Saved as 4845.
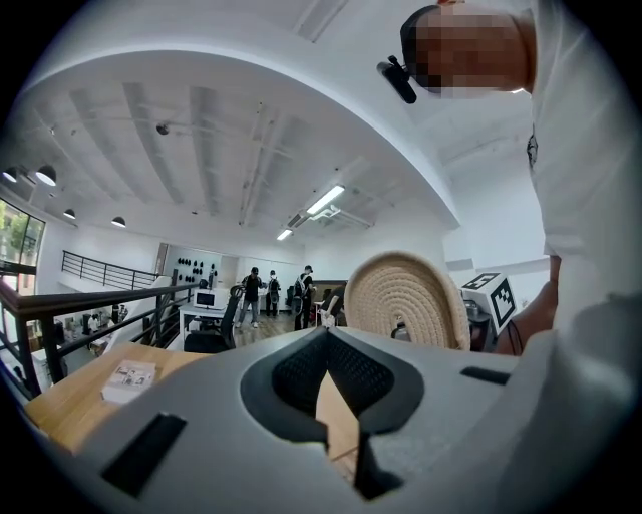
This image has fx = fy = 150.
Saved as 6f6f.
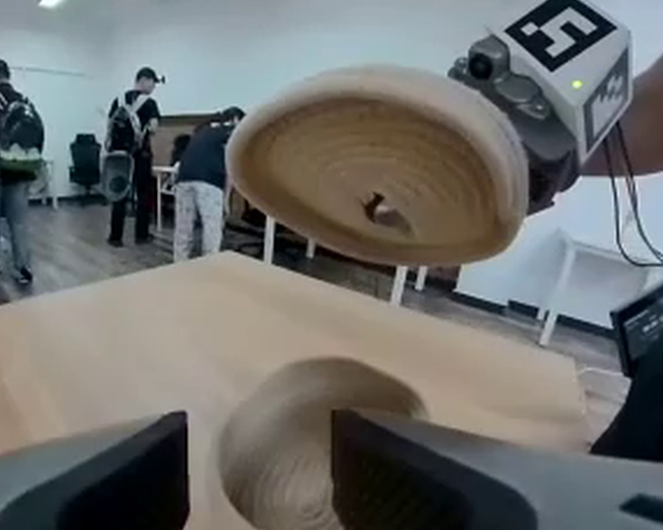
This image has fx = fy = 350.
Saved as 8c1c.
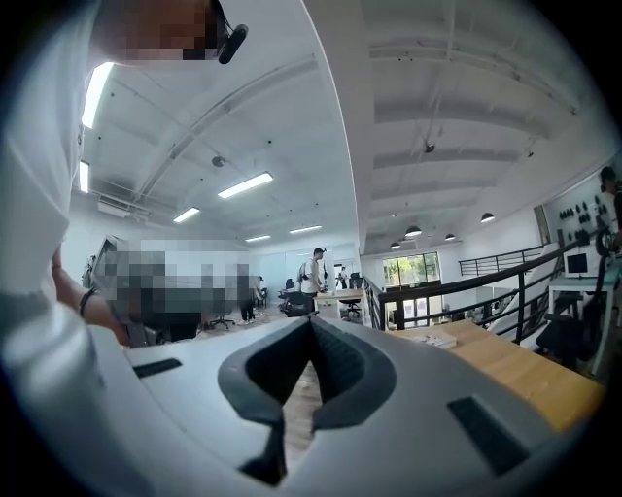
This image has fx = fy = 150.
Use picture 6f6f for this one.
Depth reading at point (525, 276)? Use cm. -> 269 cm.
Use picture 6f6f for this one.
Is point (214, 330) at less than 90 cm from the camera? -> Yes.
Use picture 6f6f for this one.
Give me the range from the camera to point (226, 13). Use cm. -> 322 cm.
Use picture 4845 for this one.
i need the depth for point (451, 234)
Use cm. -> 199 cm.
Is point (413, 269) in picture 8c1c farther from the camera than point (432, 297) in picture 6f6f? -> Yes.
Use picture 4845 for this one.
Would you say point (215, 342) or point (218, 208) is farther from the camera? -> Point (218, 208).
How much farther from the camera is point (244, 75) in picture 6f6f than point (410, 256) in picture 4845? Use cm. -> 321 cm.
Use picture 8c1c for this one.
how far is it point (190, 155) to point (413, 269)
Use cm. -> 945 cm.
